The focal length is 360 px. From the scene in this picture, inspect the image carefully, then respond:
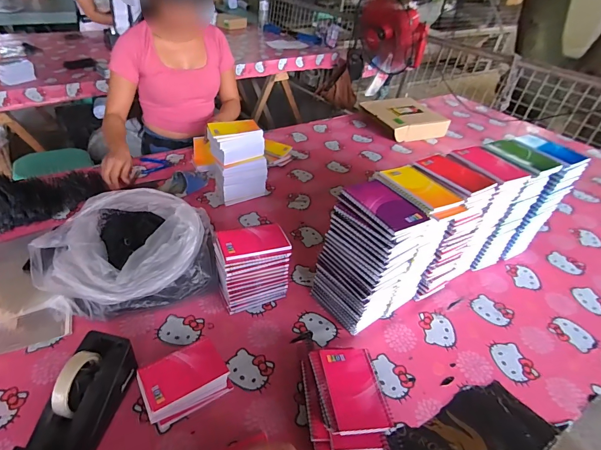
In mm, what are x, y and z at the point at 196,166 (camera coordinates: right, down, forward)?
(-356, -197, 1179)

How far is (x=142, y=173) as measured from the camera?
1.14 metres

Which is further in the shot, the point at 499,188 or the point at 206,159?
the point at 206,159

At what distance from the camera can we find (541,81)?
1.89 meters

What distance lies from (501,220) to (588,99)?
55.50 inches

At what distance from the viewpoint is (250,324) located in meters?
0.74

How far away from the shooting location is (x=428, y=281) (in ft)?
2.71

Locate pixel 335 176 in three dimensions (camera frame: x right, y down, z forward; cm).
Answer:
(11.6, -17.0, 127.3)

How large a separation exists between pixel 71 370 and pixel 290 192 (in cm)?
79.3

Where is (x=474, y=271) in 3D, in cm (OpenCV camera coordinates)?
(44.0, 11.9, 97.4)

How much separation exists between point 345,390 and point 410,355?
216 mm

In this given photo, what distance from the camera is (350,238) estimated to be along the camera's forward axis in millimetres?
658

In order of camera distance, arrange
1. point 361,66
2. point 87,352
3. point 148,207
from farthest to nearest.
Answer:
1. point 361,66
2. point 148,207
3. point 87,352

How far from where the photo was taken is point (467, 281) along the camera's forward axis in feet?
3.08

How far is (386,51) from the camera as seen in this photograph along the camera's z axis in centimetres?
240.4

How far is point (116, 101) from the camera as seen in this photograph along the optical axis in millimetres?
1137

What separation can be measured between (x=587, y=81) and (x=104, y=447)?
2.24 m

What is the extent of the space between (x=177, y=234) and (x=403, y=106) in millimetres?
1378

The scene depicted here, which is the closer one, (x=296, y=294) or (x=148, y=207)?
(x=148, y=207)

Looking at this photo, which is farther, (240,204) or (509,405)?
(240,204)

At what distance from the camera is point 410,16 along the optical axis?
193.5cm

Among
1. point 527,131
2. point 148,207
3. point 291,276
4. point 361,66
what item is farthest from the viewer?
point 361,66

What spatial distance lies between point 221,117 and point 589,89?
1.67m
